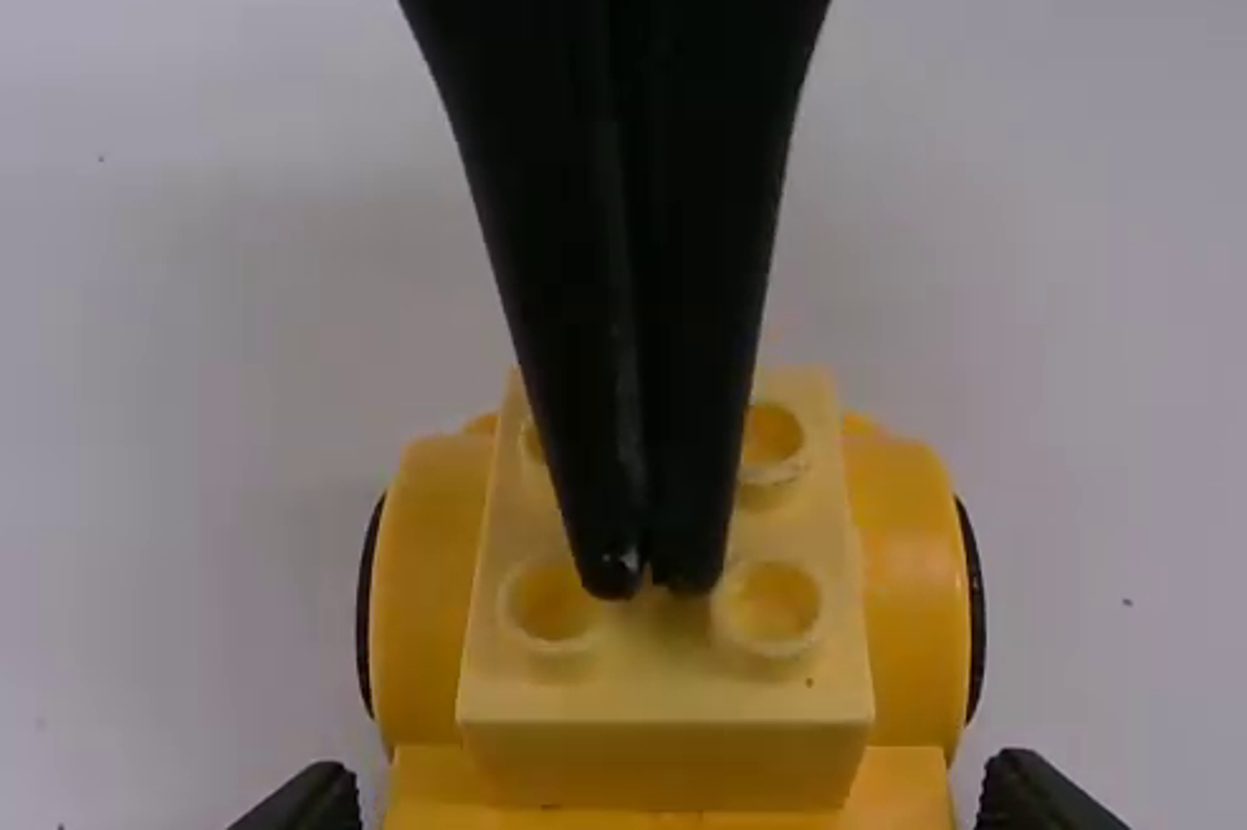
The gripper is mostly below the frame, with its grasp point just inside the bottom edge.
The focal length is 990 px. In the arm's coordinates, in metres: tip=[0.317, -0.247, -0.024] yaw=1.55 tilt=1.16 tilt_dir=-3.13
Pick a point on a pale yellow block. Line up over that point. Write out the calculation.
Pale yellow block: at (669, 692)
Going straight down, the gripper lands at: (669, 813)
Error right in the image ~ 0.002 m
Error up in the image ~ -0.002 m
Image right, in the arm's axes = (cos(yaw), sin(yaw)) = (cos(1.55), sin(1.55)) = (0.021, 1.000)
Image up, in the arm's axes = (-sin(yaw), cos(yaw)) = (-1.000, 0.021)
Move = error right * image right + error up * image up = 0.002 * (0.021, 1.000) + (-0.002) * (-1.000, 0.021) = (0.002, 0.002) m
Target = tip + move = (0.317, -0.247) + (0.002, 0.002) = (0.319, -0.245) m
Length of the move = sqrt(0.002**2 + 0.002**2) = 0.003 m
Lined up before moving (within 0.02 m)? 0.003 < 0.02, so yes
